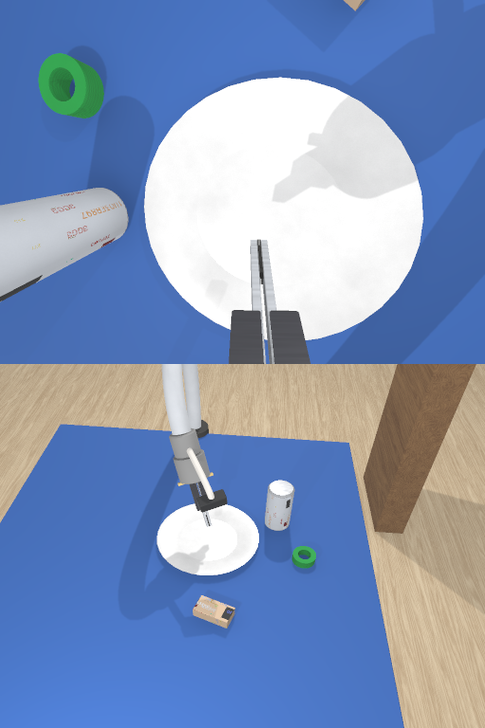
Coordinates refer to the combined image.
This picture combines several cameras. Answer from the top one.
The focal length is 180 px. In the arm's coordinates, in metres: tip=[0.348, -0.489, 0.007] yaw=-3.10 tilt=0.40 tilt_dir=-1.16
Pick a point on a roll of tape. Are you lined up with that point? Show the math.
Roll of tape: pixel (61, 82)
Spot straight below the gripper: (261, 224)
Gap right in the image ≈ -0.215 m
Gap up in the image ≈ 0.147 m
Image right, in the arm's axes = (cos(yaw), sin(yaw)) = (cos(-3.10), sin(-3.10)) = (-0.999, -0.042)
Image up, in the arm's axes = (-sin(yaw), cos(yaw)) = (0.042, -0.999)
Move = gap right × image right + gap up × image up = -0.215 × (-0.999, -0.042) + 0.147 × (0.042, -0.999) = (0.221, -0.138) m
Target = tip + move = (0.348, -0.489) + (0.221, -0.138) = (0.569, -0.627) m
Distance to move = √(0.221² + (-0.138)²) = 0.261 m
Lined up (within 0.02 m)? 0.261 ≥ 0.02, so no
